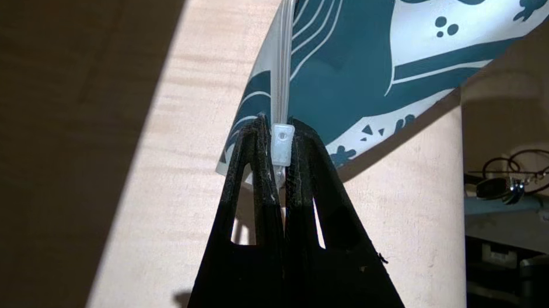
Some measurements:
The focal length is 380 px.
(1) In terms of distance to the camera, which is greater: the point at [192, 181] or the point at [414, 31]? Tell me briefly.
Solution: The point at [192, 181], by depth.
(2) How far away from the viewer does the point at [266, 4] sit? Tell me briefly.
Solution: Estimated at 11 inches.
(3) From where this photo was taken, how far away is the point at [100, 299]? Tell me briefly.
Solution: 8 inches, roughly.
(4) how far is it the point at [175, 5] to the point at [368, 42]
Tell me briefly.
Solution: 7 inches
(5) Is the point at [175, 5] more than 6.7 inches from where the picture was taken?
Solution: Yes
